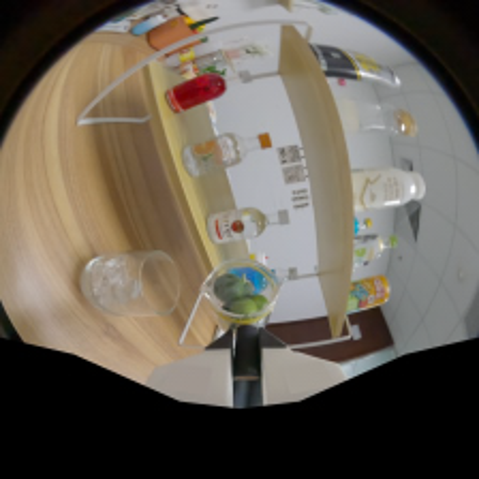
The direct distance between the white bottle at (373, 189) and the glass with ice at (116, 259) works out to 27.9 centimetres.
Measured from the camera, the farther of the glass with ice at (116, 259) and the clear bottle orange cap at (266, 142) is the clear bottle orange cap.
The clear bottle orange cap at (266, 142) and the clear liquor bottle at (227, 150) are 4.2 centimetres apart.
